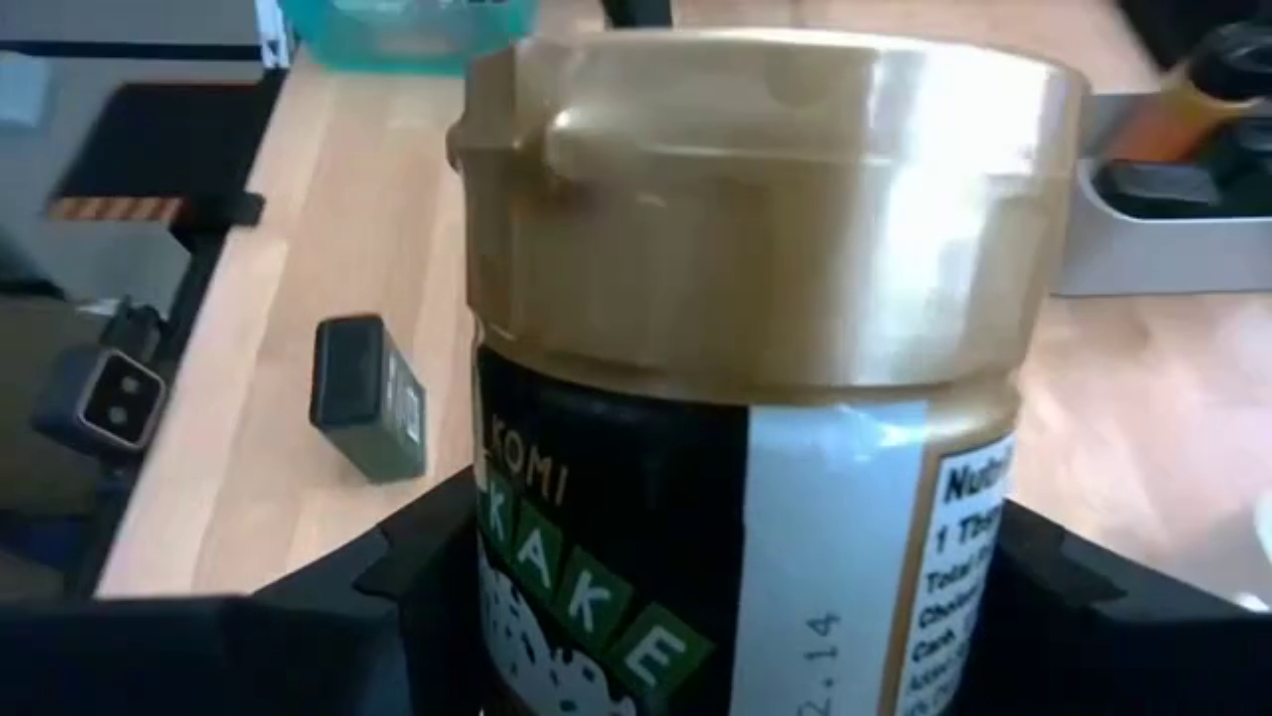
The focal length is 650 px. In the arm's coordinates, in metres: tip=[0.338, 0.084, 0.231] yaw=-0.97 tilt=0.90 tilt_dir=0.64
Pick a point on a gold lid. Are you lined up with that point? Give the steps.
Gold lid: pixel (766, 199)
Spot straight below the gripper: (703, 471)
Offset right in the image ~ 0.002 m
Offset up in the image ~ -0.003 m
Image right, in the arm's axes = (cos(yaw), sin(yaw)) = (cos(-0.97), sin(-0.97)) = (0.565, -0.825)
Image up, in the arm's axes = (-sin(yaw), cos(yaw)) = (0.825, 0.565)
Move = offset right * image right + offset up * image up = 0.002 * (0.565, -0.825) + (-0.003) * (0.825, 0.565) = (-0.001, -0.003) m
New position = tip + move = (0.338, 0.084) + (-0.001, -0.003) = (0.337, 0.081) m
Length of the move = sqrt((-0.001)**2 + (-0.003)**2) = 0.003 m
Lined up (within 0.02 m)? 0.003 < 0.02, so yes
